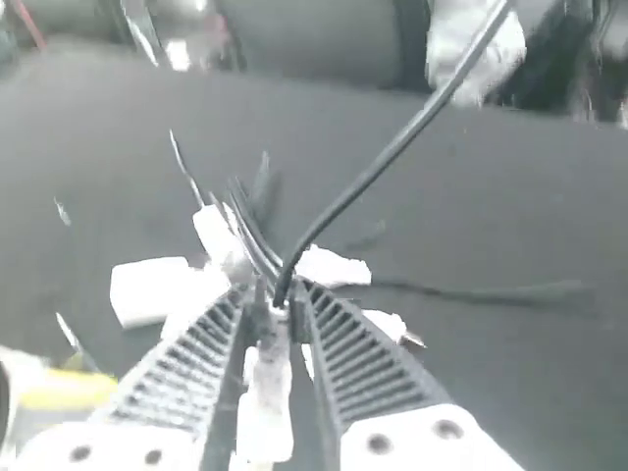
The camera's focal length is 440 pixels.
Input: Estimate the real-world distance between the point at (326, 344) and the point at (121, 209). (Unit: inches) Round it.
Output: 13 in
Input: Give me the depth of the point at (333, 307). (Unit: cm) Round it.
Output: 11 cm
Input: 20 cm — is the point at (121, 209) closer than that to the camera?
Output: no
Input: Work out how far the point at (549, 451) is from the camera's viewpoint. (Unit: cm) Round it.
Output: 21 cm
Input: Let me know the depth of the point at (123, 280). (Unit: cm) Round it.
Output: 29 cm
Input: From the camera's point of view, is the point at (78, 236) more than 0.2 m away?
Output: yes
